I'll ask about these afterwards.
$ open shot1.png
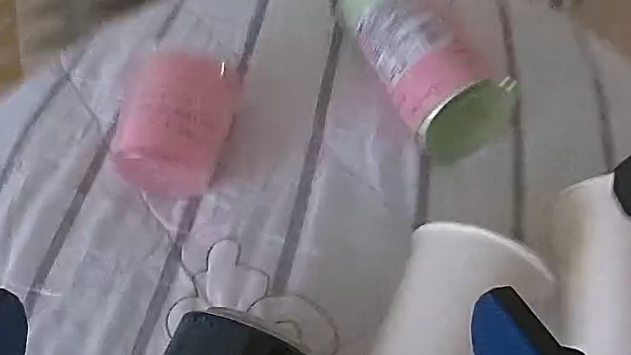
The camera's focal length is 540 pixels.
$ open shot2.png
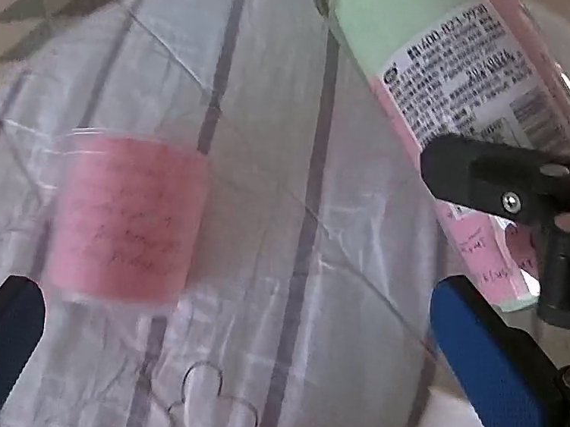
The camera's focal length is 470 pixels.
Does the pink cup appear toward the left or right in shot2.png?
left
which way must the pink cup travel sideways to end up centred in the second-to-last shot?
right
